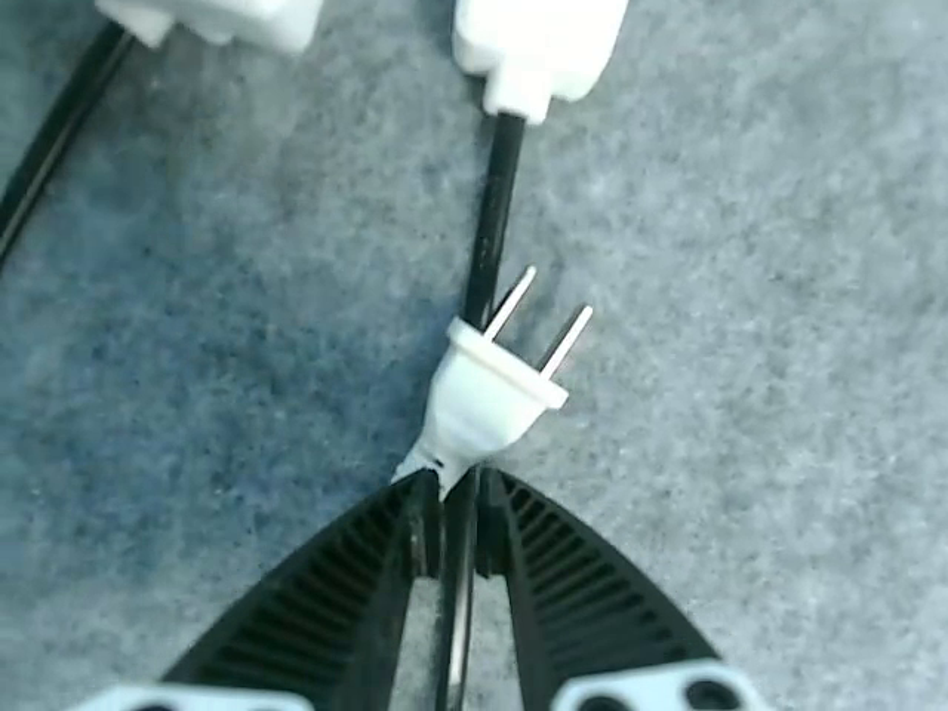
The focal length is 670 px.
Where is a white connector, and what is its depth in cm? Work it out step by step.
Position in the image: (538, 51)
Opposite edges: (458, 62), (606, 62)
Size in pixels = 606 - 458 = 148 px
Physical size ≈ 2.7 cm
Distance = focal length × physical size / size in pixels = 670 × 2.7 / 148 = 12.2 cm
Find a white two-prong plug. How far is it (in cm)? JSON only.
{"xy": [489, 396], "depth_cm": 11.6}
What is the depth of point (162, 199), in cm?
12.3
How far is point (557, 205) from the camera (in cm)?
12.7
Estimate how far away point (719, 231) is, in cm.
13.0
